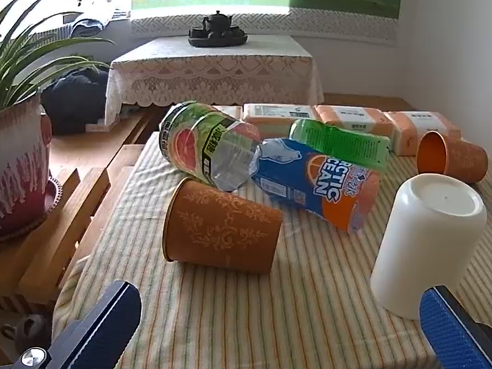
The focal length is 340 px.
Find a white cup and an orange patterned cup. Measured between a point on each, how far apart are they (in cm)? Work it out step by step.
White cup: at (437, 217), depth: about 20.6 cm
Orange patterned cup: at (210, 227), depth: about 25.0 cm
Gap across the image: about 15.6 cm
Depth gap = 25.0 - 20.6 = 4.4 cm
Total distance = sqrt(gap across the image^2 + depth gap^2) = sqrt(15.6^2 + 4.4^2) = 16.2 cm
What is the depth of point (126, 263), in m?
0.279
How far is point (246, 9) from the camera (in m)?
1.612
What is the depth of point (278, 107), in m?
0.525
